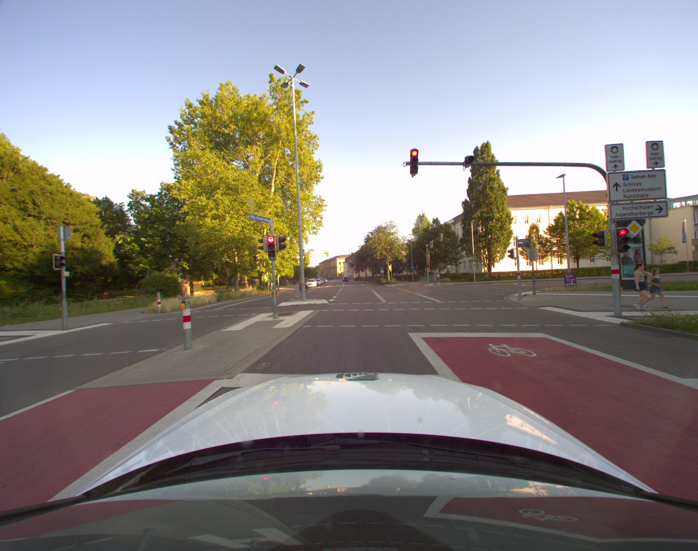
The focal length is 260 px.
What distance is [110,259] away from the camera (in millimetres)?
30883

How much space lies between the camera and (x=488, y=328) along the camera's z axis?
7.43 metres

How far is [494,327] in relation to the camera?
295 inches

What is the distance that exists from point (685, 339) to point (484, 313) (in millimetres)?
4959

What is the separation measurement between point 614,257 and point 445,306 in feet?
46.7

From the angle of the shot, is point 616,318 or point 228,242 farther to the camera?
point 228,242

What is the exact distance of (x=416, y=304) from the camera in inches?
553

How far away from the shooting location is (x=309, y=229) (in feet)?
129

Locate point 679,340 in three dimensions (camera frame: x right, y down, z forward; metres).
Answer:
(7.31, 1.48, 5.87)

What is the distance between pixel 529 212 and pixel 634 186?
1981 inches

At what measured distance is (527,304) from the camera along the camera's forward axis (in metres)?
13.0

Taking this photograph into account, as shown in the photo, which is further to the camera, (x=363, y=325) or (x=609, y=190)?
(x=609, y=190)

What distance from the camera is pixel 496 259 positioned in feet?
136

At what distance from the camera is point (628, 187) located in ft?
28.9

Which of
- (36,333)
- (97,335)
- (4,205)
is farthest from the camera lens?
(4,205)

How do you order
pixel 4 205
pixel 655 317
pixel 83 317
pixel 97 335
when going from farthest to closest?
pixel 4 205 > pixel 83 317 > pixel 97 335 > pixel 655 317

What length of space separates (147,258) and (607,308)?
50.4m

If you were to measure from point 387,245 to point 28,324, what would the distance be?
1521 inches

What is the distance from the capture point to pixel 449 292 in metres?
21.6

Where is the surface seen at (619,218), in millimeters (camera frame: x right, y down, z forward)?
(8951, -1841, 8807)

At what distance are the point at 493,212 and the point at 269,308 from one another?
3609 centimetres

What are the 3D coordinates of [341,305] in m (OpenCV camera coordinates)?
(-0.66, 1.68, 13.90)

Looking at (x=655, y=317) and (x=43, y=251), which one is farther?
(x=43, y=251)
